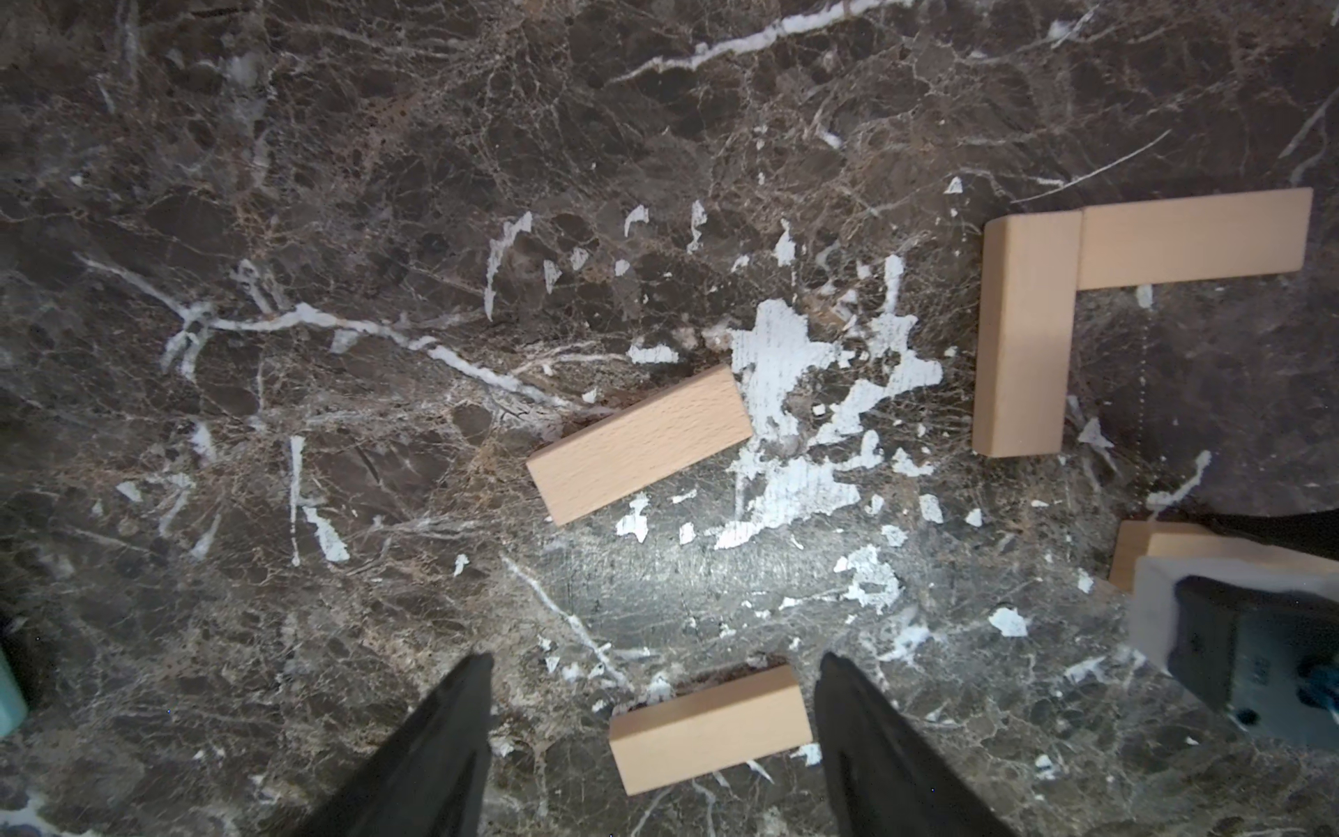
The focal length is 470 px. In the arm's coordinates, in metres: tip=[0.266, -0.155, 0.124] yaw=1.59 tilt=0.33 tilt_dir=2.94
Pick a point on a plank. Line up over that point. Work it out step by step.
Plank: pixel (1211, 251)
Going straight down, the gripper lands at: (636, 501)
Offset right in the picture ≈ 0.223 m
Offset up in the picture ≈ 0.096 m
Picture right, in the arm's axes = (cos(yaw), sin(yaw)) = (cos(1.59), sin(1.59)) = (-0.019, 1.000)
Picture up, in the arm's axes = (-sin(yaw), cos(yaw)) = (-1.000, -0.019)
Move = offset right * picture right + offset up * picture up = 0.223 * (-0.019, 1.000) + 0.096 * (-1.000, -0.019) = (-0.100, 0.221) m
Goal = tip + move = (0.266, -0.155) + (-0.100, 0.221) = (0.166, 0.066) m
Distance to move = sqrt((-0.100)^2 + 0.221^2) = 0.243 m
Lined up to begin with (within 0.02 m)? 0.243 >= 0.02, so no
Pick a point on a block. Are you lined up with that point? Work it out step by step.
Block: pixel (736, 722)
Going straight down, the gripper lands at: (636, 501)
Offset right in the picture ≈ 0.044 m
Offset up in the picture ≈ -0.095 m
Picture right, in the arm's axes = (cos(yaw), sin(yaw)) = (cos(1.59), sin(1.59)) = (-0.019, 1.000)
Picture up, in the arm's axes = (-sin(yaw), cos(yaw)) = (-1.000, -0.019)
Move = offset right * picture right + offset up * picture up = 0.044 * (-0.019, 1.000) + (-0.095) * (-1.000, -0.019) = (0.094, 0.046) m
Goal = tip + move = (0.266, -0.155) + (0.094, 0.046) = (0.360, -0.109) m
Distance to move = sqrt(0.094^2 + 0.046^2) = 0.105 m
Lined up (within 0.02 m)? 0.105 >= 0.02, so no
